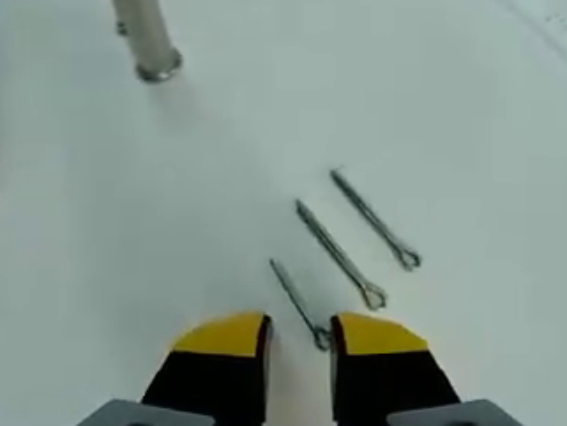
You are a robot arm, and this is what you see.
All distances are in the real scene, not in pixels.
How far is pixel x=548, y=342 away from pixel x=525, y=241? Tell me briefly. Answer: My estimate is 4.8 cm.
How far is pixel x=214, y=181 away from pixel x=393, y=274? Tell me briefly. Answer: My estimate is 8.3 cm.
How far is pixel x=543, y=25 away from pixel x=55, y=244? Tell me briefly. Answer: My estimate is 33.4 cm.
